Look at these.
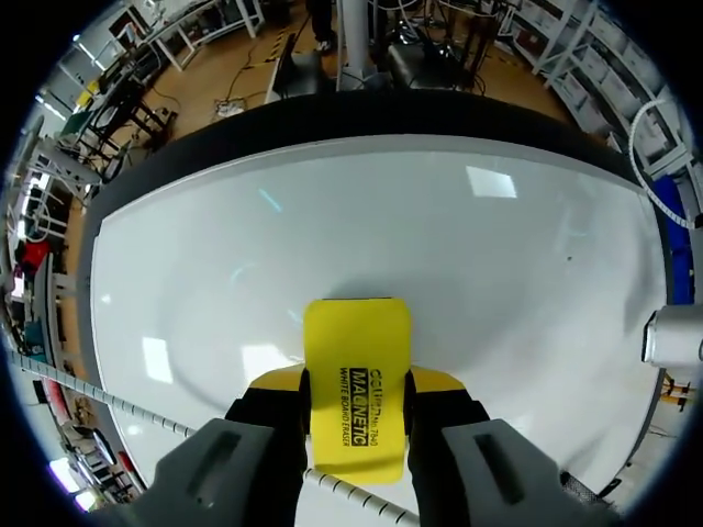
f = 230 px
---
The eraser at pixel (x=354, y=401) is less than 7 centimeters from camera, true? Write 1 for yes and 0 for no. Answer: 0
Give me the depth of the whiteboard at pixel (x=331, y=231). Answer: 13.7 centimeters
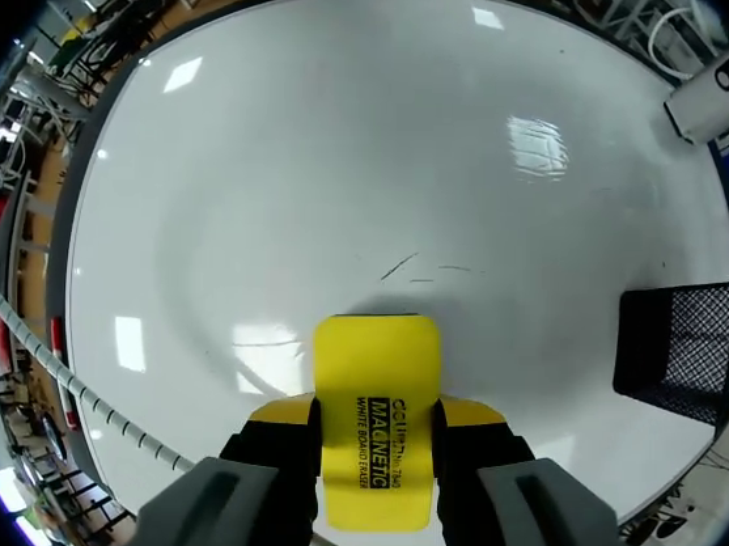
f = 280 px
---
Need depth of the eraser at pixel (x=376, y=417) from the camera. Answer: 9.2 centimeters
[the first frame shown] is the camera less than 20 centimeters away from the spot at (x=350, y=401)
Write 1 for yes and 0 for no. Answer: 1
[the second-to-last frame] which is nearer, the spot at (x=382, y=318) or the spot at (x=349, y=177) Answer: the spot at (x=382, y=318)
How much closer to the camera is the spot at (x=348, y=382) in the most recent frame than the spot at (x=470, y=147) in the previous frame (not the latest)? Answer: 4.5 centimeters
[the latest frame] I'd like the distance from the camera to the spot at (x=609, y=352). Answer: 12.0 centimeters
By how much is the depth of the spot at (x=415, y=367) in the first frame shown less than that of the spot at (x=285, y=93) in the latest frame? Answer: 6.3 centimeters
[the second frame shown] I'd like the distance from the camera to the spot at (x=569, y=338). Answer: 12.5 centimeters
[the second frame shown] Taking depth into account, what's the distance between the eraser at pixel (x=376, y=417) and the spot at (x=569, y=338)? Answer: 12.2 centimeters
